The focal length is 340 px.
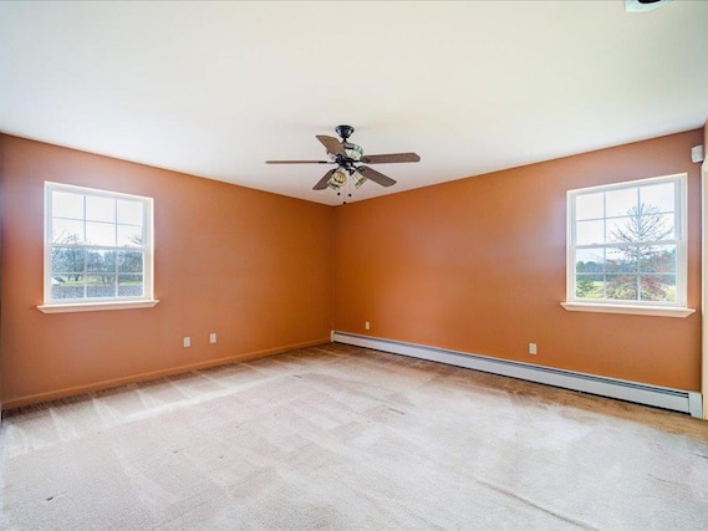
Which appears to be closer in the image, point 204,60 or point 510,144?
point 204,60

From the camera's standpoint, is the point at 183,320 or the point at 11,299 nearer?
the point at 11,299

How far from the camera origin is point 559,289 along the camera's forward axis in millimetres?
3730

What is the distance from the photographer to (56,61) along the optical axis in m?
2.14

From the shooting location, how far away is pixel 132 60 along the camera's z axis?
2.13 metres

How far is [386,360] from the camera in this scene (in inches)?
194

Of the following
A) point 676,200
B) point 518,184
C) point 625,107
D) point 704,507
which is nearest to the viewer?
point 704,507

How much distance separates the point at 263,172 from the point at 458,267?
2.82 meters

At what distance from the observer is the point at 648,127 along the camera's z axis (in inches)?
115

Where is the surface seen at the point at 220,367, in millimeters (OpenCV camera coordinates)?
(-1727, 1330, 4565)

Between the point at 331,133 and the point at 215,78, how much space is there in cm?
110

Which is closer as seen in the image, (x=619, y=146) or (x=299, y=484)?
(x=299, y=484)

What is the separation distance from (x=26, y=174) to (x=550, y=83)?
4.56 m

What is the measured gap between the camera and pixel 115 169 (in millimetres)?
3886

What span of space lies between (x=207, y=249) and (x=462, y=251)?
11.1 ft

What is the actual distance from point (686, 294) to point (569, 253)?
102cm

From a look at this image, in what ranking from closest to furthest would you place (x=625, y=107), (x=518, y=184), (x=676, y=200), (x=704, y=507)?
(x=704, y=507) < (x=625, y=107) < (x=676, y=200) < (x=518, y=184)

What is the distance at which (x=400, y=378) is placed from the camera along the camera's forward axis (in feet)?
13.3

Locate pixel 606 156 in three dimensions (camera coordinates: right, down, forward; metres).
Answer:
(2.59, -1.12, 3.42)

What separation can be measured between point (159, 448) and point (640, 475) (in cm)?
319

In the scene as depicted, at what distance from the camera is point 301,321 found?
18.8ft

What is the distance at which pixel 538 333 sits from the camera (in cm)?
386

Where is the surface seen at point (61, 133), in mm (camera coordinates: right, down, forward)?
(-2639, -1195, 3225)
